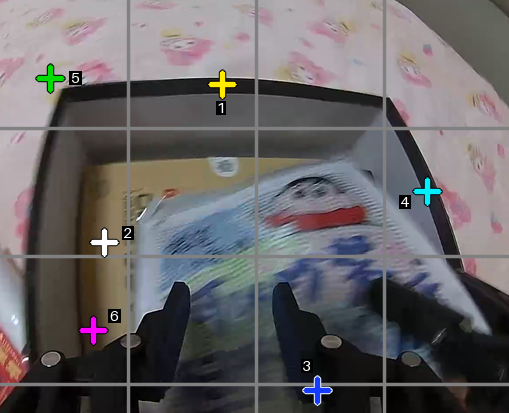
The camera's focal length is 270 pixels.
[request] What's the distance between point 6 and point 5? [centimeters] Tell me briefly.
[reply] Somewhere around 33.5cm.
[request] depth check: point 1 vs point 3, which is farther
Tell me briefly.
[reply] Point 1 is more distant.
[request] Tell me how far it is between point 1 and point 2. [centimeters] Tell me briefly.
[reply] About 15.4cm.
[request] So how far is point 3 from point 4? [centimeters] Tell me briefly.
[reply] ~21.1cm
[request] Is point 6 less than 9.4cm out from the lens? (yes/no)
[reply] No.
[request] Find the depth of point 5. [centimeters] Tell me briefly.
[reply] 26.9cm from the camera.
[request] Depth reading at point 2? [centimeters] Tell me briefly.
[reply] The depth is 19.1cm.
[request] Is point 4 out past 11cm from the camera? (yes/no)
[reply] Yes.
